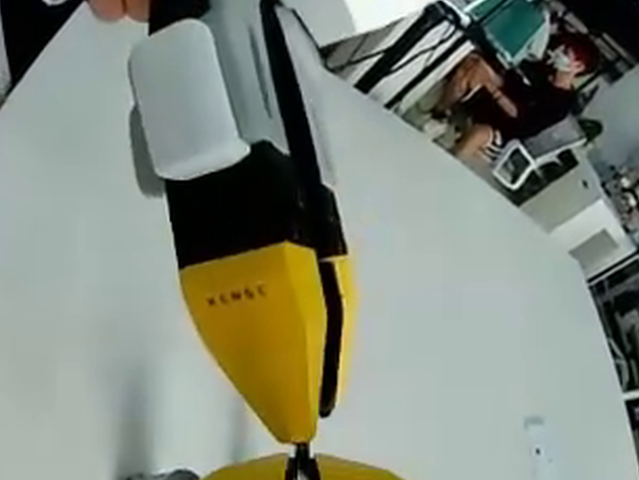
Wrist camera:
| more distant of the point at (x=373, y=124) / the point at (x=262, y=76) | The point at (x=373, y=124). |
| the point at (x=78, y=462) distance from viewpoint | 17 cm. |
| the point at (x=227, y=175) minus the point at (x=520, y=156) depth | -219 cm. |
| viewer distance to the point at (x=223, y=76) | 9 cm. |
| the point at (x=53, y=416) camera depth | 17 cm. |
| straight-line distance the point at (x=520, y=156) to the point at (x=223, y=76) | 251 cm. |
